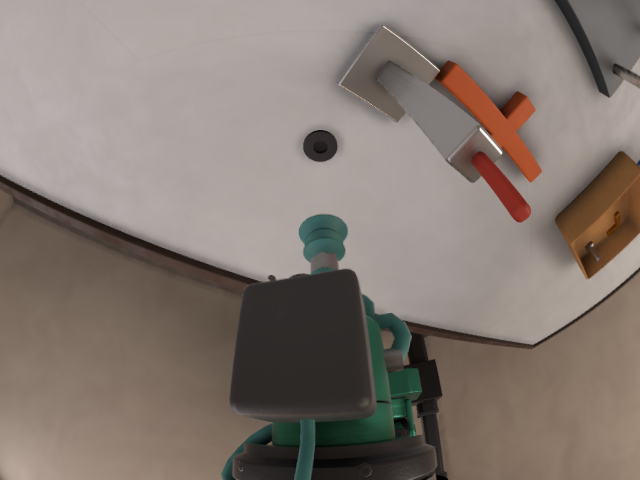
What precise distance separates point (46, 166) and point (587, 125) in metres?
0.625

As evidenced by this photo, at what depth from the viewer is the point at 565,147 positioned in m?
0.197

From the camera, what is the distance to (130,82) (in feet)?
0.499

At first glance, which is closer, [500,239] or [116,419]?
[500,239]

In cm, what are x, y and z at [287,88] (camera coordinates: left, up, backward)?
(2.4, 11.2, -17.5)

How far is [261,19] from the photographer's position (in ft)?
0.442

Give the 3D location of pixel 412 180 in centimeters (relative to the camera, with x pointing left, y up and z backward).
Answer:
(-8.7, 5.6, -23.9)

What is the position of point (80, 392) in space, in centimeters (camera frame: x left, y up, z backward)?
(126.9, -80.8, -84.1)

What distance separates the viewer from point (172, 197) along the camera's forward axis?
0.795 ft

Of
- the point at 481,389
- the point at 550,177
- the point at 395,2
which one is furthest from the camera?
the point at 481,389

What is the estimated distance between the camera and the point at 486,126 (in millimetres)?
178

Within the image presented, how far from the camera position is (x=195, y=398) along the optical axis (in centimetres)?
122.2

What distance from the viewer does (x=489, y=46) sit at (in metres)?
0.140

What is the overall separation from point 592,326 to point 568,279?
1.668 meters

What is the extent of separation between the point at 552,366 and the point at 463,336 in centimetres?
178.0

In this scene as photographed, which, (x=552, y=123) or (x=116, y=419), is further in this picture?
(x=116, y=419)

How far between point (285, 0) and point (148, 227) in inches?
10.68

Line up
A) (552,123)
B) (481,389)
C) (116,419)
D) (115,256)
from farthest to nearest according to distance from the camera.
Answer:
1. (481,389)
2. (115,256)
3. (116,419)
4. (552,123)

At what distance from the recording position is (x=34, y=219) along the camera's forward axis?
1.122 metres

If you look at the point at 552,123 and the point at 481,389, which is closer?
the point at 552,123

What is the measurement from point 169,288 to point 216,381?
671mm

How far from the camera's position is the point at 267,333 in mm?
59

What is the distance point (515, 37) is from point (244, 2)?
0.207 m
